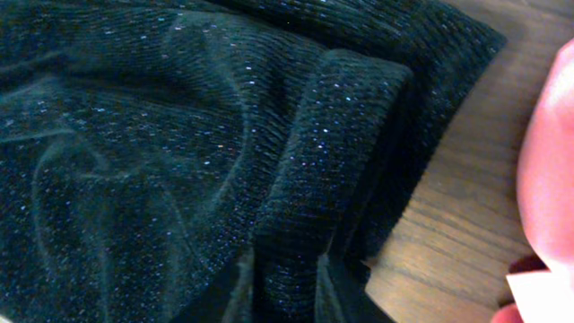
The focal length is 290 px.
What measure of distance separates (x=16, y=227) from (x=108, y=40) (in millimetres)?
136

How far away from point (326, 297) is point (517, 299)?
0.12 meters

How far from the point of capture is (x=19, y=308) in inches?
7.45

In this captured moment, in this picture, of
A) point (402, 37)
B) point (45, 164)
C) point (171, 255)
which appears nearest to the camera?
point (402, 37)

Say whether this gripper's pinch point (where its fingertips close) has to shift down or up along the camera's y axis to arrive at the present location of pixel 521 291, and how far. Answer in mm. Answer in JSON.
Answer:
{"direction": "down", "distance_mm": 23}

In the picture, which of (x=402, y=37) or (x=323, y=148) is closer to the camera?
(x=323, y=148)

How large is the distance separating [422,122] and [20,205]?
0.24 m

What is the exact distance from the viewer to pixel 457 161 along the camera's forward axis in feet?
0.47

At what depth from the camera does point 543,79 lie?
5.19 inches

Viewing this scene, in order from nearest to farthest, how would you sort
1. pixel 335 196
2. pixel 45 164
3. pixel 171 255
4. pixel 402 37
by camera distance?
pixel 335 196 < pixel 402 37 < pixel 171 255 < pixel 45 164

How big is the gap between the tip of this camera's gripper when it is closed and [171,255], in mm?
83

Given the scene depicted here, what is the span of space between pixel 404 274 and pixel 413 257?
10 mm

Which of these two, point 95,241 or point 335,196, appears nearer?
point 335,196

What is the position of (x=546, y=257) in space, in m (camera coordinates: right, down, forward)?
(0.110, 0.041, 0.122)

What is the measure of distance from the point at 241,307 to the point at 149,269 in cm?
11.2

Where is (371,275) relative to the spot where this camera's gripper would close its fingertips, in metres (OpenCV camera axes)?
(0.047, 0.027, 0.060)

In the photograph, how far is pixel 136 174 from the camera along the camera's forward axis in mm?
157

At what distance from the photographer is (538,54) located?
0.13 meters

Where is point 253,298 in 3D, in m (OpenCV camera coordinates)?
(-0.010, 0.043, 0.089)

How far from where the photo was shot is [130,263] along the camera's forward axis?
160 millimetres

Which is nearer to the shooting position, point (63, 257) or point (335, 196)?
point (335, 196)

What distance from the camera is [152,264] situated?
15.6 cm

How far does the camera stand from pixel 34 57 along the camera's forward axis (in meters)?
0.19

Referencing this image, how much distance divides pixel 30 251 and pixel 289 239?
0.19 metres

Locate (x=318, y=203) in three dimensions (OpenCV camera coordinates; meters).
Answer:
(0.011, 0.014, 0.093)

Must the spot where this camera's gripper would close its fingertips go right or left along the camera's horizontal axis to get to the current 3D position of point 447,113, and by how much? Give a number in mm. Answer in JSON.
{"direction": "right", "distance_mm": 62}

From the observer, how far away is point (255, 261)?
9.1 centimetres
